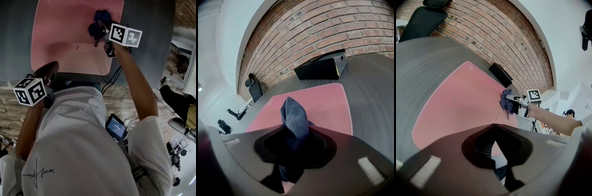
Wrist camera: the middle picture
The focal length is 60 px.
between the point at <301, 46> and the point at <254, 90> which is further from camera point at <254, 90>
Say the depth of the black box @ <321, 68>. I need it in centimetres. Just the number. 20.2
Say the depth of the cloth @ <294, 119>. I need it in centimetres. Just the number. 8.5
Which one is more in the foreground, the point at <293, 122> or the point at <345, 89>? point at <293, 122>
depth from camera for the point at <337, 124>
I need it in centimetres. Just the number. 8.9
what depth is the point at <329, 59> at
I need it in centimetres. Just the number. 15.1
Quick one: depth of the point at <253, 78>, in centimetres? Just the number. 87.6
